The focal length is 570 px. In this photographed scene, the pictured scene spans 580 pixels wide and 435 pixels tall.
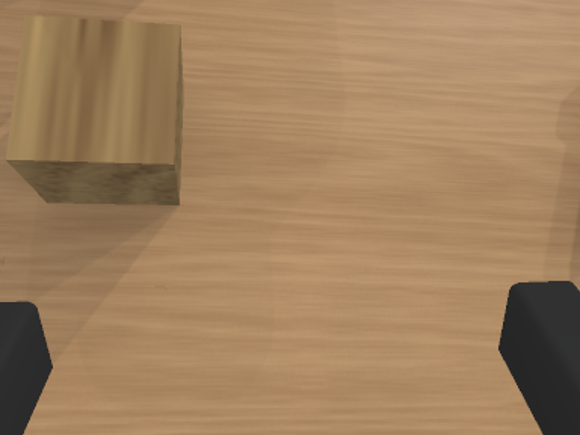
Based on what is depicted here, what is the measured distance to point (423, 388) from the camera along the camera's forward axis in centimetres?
13.8

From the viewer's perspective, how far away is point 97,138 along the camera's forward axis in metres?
0.109

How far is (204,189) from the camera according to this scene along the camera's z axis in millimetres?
141

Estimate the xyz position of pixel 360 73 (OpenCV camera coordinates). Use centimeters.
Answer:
(1.9, -4.0, 15.6)

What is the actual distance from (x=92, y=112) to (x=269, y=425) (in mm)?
77

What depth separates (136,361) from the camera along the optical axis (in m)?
0.130

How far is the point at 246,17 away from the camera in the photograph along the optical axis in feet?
0.507

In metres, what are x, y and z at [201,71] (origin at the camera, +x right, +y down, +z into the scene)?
(-0.023, -0.038, 0.149)

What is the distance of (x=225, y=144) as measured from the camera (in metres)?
0.145

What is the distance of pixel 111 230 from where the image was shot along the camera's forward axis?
135mm

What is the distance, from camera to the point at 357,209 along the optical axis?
0.146 metres

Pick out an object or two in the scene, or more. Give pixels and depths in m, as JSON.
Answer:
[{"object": "block", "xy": [98, 111], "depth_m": 0.110}]
